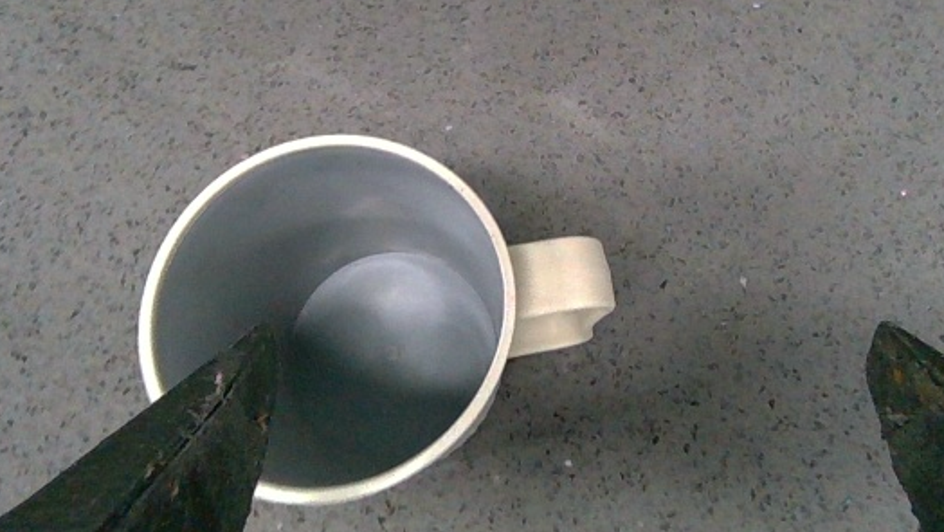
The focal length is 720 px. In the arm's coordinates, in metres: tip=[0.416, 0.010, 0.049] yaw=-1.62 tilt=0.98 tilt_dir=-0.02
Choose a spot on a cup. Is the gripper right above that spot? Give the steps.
Cup: pixel (344, 242)
Where the gripper would land: (541, 448)
Offset right in the image ~ -0.064 m
Offset up in the image ~ 0.061 m
Image right, in the arm's axes = (cos(yaw), sin(yaw)) = (cos(-1.62), sin(-1.62)) = (-0.049, -0.999)
Image up, in the arm's axes = (-sin(yaw), cos(yaw)) = (0.999, -0.049)
Move = offset right * image right + offset up * image up = -0.064 * (-0.049, -0.999) + 0.061 * (0.999, -0.049) = (0.064, 0.061) m
Target = tip + move = (0.416, 0.010) + (0.064, 0.061) = (0.480, 0.071) m
Length of the move = sqrt(0.064**2 + 0.061**2) = 0.088 m
Lined up (within 0.02 m)? 0.088 >= 0.02, so no
